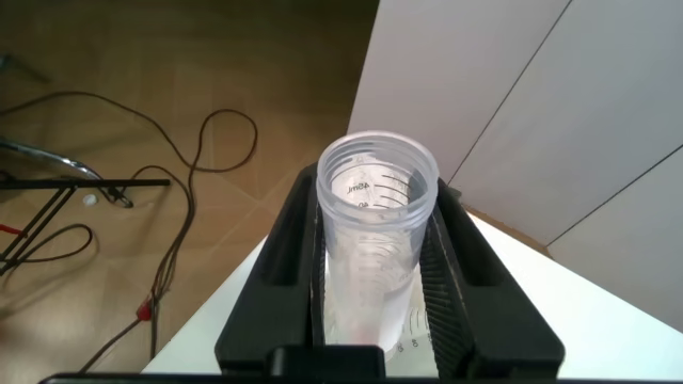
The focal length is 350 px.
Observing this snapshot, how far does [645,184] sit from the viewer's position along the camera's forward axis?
0.884 meters

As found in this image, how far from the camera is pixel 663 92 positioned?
765 mm

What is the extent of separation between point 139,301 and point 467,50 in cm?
109.1

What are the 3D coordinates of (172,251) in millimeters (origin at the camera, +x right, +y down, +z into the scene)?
(-490, 182, 1034)

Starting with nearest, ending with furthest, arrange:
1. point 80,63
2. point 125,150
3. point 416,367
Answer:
point 416,367 → point 125,150 → point 80,63

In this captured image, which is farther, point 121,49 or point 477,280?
point 121,49

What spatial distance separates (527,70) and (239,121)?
1.041m

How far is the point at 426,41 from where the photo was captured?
869mm

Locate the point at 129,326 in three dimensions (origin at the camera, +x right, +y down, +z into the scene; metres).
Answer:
(-0.536, 0.356, 0.893)

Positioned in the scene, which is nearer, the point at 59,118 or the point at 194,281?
the point at 194,281

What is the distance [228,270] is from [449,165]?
0.797 meters

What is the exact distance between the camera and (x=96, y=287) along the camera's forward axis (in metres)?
0.934

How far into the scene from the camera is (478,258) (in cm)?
8.5

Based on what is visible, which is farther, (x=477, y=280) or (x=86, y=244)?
(x=86, y=244)

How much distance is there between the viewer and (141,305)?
0.916 meters

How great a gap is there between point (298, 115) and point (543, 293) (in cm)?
132.5

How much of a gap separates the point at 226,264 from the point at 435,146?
757 millimetres

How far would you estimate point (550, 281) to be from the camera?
0.919ft

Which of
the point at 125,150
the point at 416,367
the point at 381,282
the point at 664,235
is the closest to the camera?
the point at 381,282

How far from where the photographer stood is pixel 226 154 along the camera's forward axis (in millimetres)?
1304

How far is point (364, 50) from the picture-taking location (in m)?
1.879

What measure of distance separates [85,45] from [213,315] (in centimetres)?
186.6

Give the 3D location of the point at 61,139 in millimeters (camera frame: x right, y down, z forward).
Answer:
(-982, -185, 1224)
